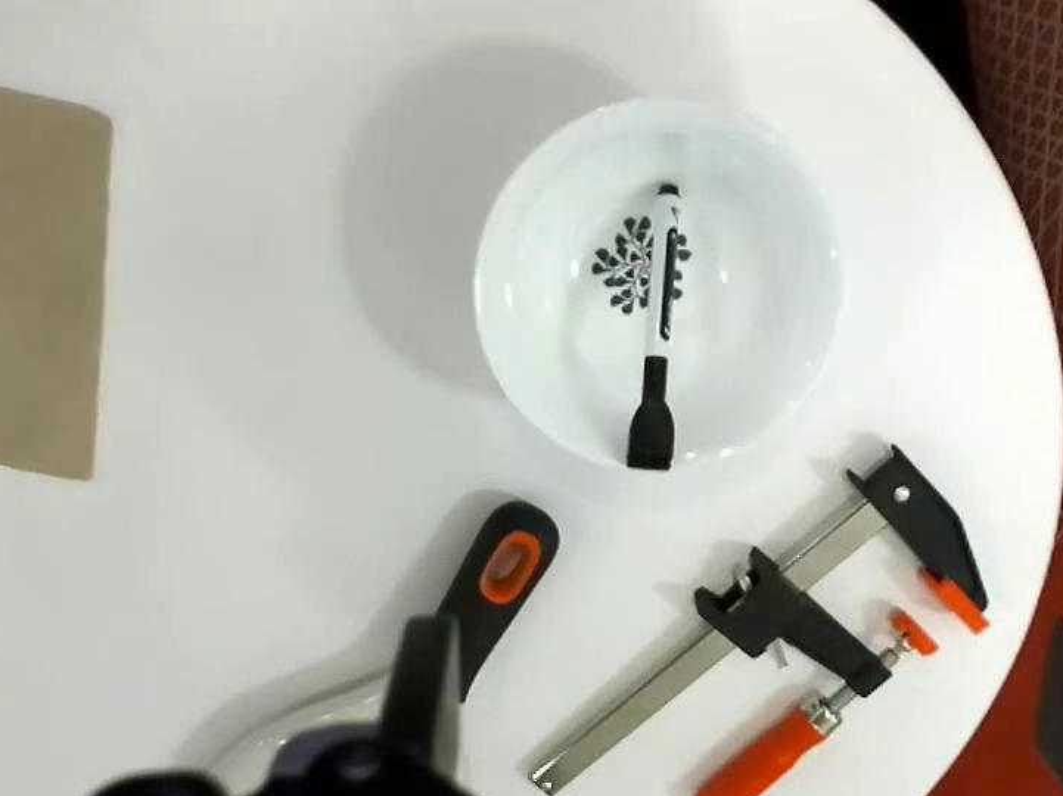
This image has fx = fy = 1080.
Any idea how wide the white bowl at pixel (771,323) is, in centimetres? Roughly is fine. About 15 centimetres across.
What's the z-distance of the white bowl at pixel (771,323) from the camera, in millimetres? About 482 millimetres.
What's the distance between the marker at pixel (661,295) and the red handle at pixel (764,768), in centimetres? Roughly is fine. 26 centimetres
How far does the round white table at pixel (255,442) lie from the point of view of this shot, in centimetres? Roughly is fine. About 50 centimetres.
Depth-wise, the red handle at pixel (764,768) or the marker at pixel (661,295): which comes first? The marker is closer to the camera.
